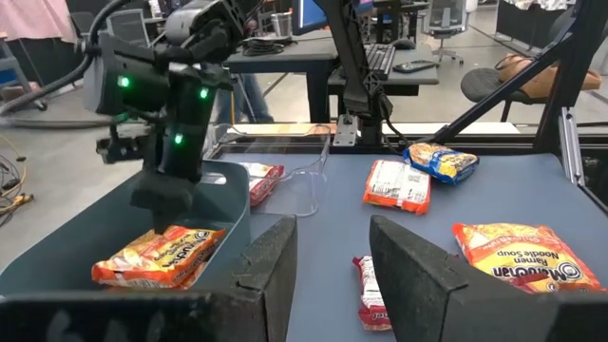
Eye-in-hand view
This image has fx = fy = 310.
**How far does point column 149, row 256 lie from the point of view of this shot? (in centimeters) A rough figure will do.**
Around 37 centimeters.

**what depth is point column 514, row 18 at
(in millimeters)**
Somewhere near 4209 millimeters.

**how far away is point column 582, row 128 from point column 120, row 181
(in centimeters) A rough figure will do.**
Somewhere around 265 centimeters.

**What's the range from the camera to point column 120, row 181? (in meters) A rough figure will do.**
2.35 meters from the camera.

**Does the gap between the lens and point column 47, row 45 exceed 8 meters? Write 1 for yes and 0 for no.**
0

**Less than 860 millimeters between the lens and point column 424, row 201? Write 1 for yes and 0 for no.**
1

